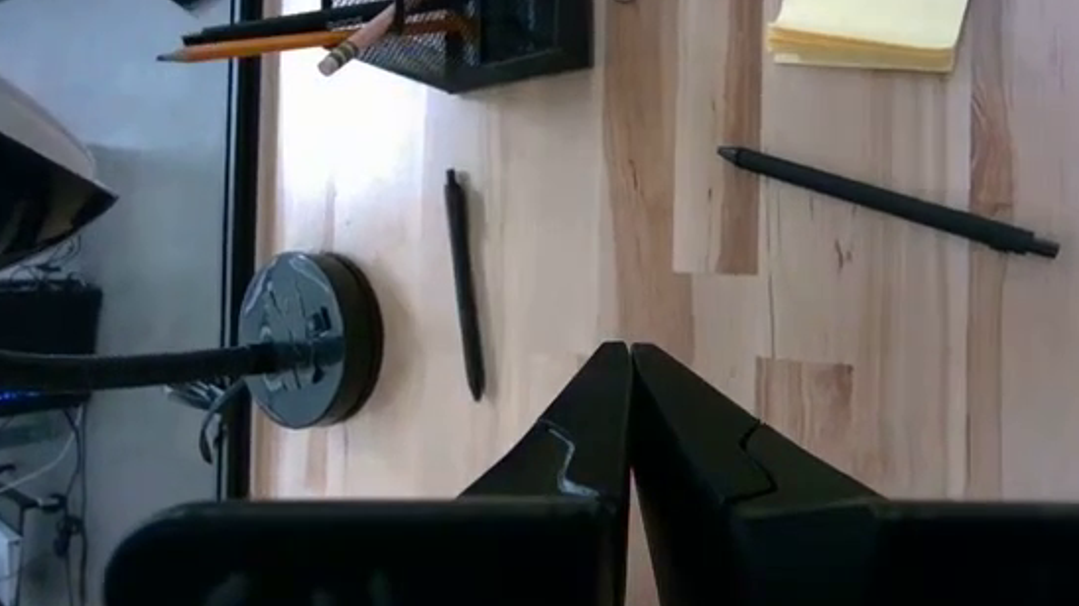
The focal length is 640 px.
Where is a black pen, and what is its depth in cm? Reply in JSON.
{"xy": [1007, 239], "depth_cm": 25.2}
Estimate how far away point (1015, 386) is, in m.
0.254
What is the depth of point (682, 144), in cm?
33.0
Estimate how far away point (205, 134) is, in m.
2.136
